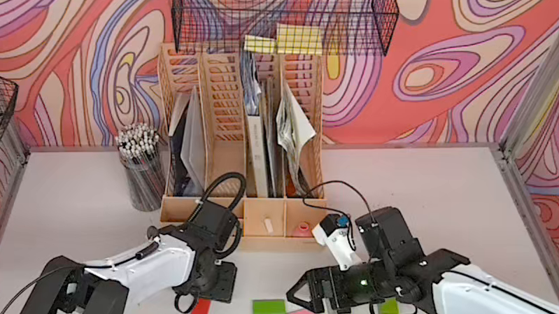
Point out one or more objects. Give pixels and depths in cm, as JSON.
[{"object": "green block", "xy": [269, 307], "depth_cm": 94.8}, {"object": "yellow sticky note block", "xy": [310, 44], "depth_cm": 85.3}, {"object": "beige desk organizer", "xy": [248, 129], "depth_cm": 87.5}, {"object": "clear cup of pencils", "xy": [141, 150], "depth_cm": 97.4}]
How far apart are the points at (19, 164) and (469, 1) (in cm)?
106.4
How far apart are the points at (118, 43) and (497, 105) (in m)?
0.862
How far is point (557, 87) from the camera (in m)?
1.101
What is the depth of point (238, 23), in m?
1.027
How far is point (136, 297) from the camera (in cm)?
59.2
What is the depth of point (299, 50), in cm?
86.0
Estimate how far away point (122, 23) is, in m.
1.026
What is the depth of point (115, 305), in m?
0.509
